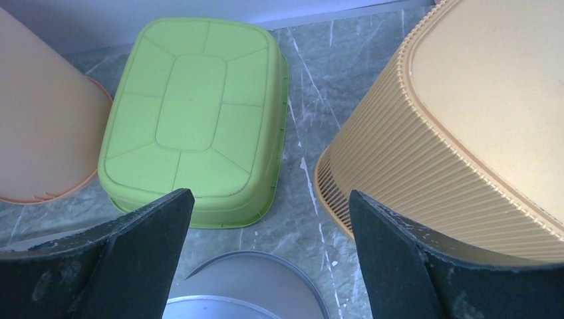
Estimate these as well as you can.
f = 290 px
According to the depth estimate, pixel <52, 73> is 36.8cm from the camera.
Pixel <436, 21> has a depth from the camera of 22.0cm.
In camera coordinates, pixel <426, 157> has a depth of 20.5cm.
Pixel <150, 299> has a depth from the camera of 10.4cm.
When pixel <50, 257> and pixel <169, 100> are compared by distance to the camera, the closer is pixel <50, 257>.
